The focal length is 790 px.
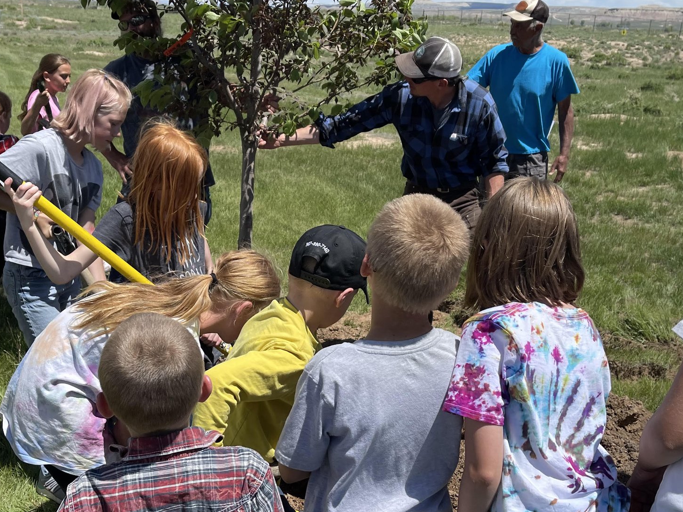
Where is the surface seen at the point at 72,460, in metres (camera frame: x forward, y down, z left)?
(2.78, 0.74, 0.97)

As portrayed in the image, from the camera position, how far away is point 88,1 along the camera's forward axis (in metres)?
3.90

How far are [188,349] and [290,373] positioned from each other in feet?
2.66

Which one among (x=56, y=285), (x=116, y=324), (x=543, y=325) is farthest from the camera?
(x=56, y=285)

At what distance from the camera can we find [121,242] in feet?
11.9

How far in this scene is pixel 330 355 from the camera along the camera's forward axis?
2.07 metres

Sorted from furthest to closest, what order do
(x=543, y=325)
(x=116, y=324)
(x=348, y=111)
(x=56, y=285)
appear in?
(x=348, y=111) > (x=56, y=285) > (x=116, y=324) > (x=543, y=325)

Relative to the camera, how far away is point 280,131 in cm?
430

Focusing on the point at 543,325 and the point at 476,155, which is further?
the point at 476,155

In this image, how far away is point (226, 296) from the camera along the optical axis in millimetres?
2804

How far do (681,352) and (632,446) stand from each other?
1782 mm

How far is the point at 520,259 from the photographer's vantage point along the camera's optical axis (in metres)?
2.07

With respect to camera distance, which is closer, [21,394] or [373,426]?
[373,426]

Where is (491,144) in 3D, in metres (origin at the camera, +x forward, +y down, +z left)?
(5.03, -0.69, -0.93)

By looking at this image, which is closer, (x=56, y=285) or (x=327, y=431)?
(x=327, y=431)

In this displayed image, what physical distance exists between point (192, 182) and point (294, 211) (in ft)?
18.1

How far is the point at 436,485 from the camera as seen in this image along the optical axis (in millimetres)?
2177

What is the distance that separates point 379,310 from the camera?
6.92 ft

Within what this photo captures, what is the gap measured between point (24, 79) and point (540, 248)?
68.8 ft

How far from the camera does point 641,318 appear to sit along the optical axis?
6149mm

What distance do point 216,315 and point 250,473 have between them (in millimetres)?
1062

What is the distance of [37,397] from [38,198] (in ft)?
3.14

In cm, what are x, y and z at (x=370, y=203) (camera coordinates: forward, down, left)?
(961, -62, -35)
